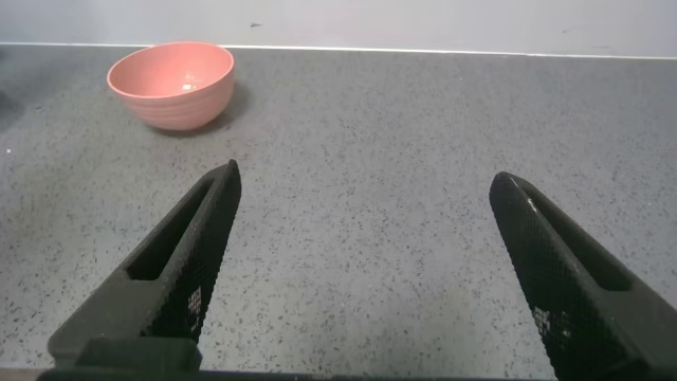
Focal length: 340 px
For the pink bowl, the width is 137 mm.
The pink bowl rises 71 mm from the countertop.
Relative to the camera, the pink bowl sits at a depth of 471 mm.
